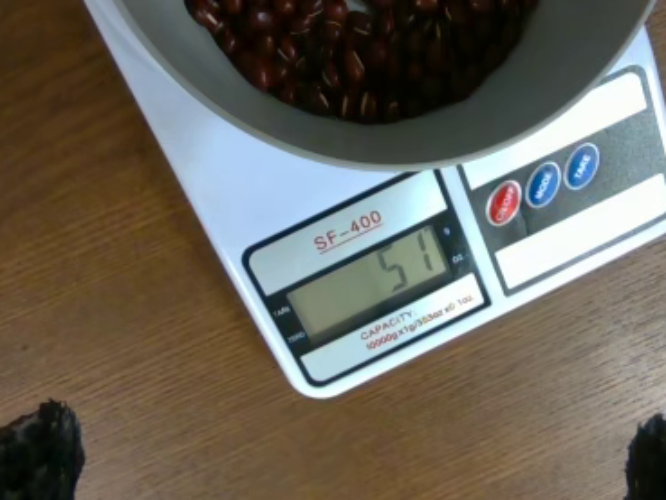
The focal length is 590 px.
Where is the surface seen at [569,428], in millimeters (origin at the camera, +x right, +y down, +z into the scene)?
(95, 72, 231)

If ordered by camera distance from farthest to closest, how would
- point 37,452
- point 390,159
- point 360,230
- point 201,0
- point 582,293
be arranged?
point 582,293 → point 360,230 → point 201,0 → point 390,159 → point 37,452

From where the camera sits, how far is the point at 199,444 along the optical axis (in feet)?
0.722

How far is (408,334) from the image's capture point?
0.658ft

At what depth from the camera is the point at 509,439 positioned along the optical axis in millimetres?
230

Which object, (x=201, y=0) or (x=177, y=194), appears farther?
(x=177, y=194)

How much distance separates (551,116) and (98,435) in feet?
0.616

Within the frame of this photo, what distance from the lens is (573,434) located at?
9.14 inches

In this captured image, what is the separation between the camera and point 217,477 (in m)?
0.223

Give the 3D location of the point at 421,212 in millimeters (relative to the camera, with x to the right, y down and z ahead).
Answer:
(29, -12, 188)

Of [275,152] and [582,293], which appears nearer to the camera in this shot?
[275,152]

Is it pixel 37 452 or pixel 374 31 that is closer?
pixel 37 452

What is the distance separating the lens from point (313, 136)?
131 mm

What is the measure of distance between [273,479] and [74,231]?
0.379ft

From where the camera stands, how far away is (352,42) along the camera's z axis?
151mm

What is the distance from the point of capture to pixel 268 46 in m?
0.148

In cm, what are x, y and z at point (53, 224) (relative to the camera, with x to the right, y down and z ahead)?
(-9.3, -0.9, 20.0)

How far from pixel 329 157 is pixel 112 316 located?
0.409ft

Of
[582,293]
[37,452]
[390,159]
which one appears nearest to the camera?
[37,452]

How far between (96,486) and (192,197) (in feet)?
0.390

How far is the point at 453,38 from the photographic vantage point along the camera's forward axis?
0.150 meters

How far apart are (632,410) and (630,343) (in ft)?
0.096

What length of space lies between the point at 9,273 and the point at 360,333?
0.119 m
